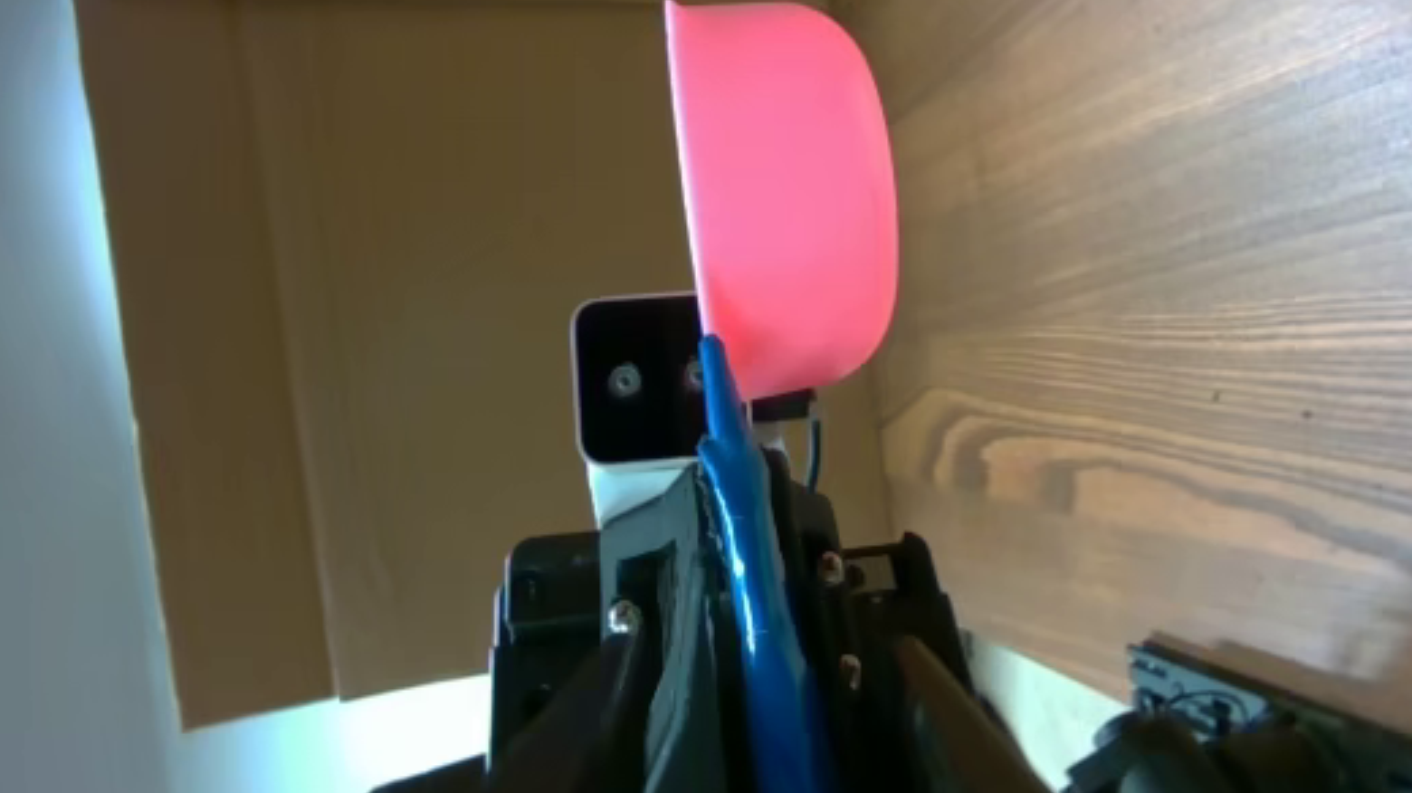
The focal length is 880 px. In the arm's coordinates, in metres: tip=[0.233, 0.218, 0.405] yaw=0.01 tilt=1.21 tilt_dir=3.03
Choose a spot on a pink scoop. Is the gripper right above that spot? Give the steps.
Pink scoop: pixel (783, 134)
Where the gripper would land: (762, 674)
Offset right in the image ≈ -0.051 m, after correcting for the viewing angle (in raw pixels, the point is right of the landing spot)
Offset up in the image ≈ 0.053 m
Image right, in the arm's axes = (cos(yaw), sin(yaw)) = (cos(0.01), sin(0.01)) = (1.000, 0.010)
Image up, in the arm's axes = (-sin(yaw), cos(yaw)) = (-0.010, 1.000)
Move = offset right * image right + offset up * image up = -0.051 * (1.000, 0.010) + 0.053 * (-0.010, 1.000) = (-0.052, 0.052) m
Target = tip + move = (0.233, 0.218) + (-0.052, 0.052) = (0.181, 0.270) m
Length of the move = sqrt((-0.052)^2 + 0.052^2) = 0.074 m
Lined up (within 0.02 m)? 0.074 >= 0.02, so no
